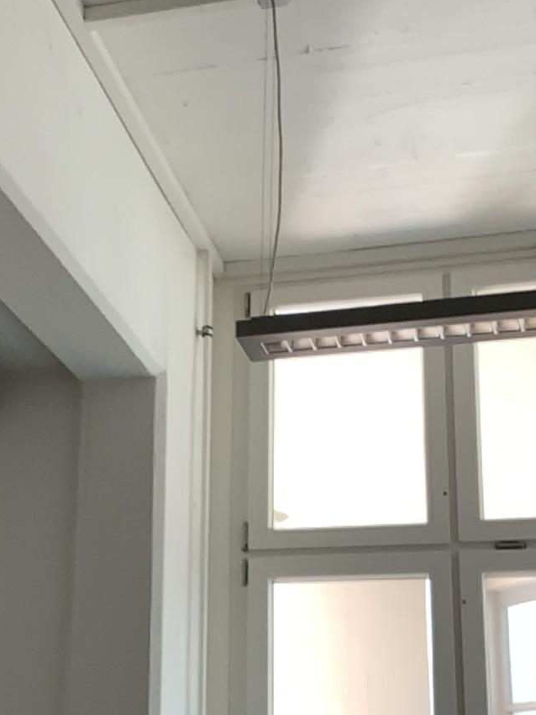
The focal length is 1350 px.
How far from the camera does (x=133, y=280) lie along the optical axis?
3.61 metres

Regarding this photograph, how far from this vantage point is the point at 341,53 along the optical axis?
3239 millimetres

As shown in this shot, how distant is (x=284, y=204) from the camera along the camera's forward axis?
3.98 metres

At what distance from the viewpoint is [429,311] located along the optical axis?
2649 millimetres

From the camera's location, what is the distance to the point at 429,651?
3.85 metres

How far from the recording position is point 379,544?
398 centimetres

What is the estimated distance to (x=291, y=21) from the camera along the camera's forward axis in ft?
10.2

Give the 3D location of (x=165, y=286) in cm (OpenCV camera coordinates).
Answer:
(-29, -20, 384)

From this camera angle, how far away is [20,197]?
2785 mm

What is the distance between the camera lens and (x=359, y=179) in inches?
151
